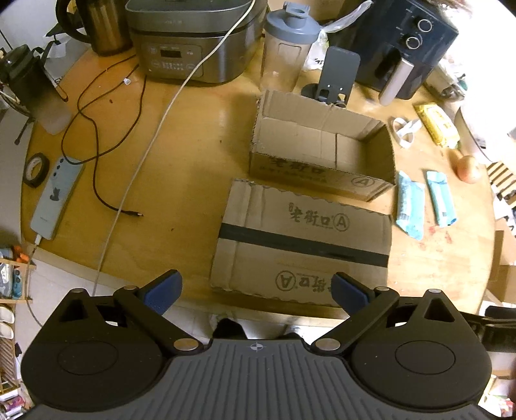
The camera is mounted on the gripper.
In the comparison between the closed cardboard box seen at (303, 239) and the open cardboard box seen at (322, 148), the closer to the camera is the closed cardboard box.
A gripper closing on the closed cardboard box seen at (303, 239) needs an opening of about 0.120 metres.
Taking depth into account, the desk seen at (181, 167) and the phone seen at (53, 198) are 0.247 metres apart.
